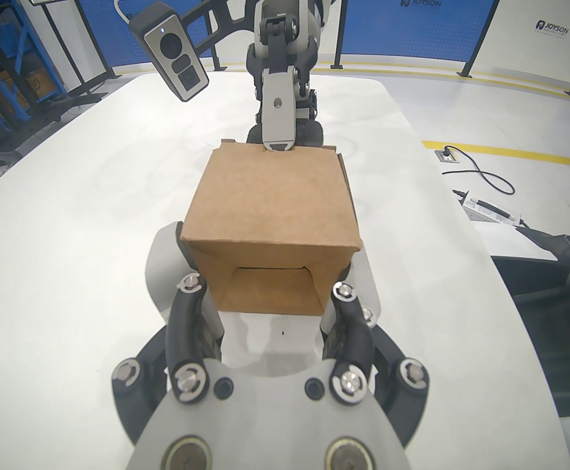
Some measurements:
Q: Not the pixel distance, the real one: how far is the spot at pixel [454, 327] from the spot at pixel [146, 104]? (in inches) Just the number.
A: 21.8
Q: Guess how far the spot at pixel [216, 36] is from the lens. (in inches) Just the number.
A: 7.6
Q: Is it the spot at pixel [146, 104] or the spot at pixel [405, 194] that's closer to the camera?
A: spot at pixel [405, 194]
